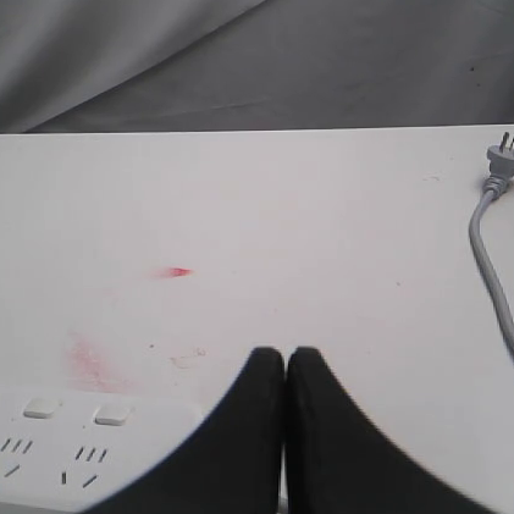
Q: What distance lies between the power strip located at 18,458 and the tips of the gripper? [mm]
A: 238 mm
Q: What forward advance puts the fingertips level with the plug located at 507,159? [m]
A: 0.400 m
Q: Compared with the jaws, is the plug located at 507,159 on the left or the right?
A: right
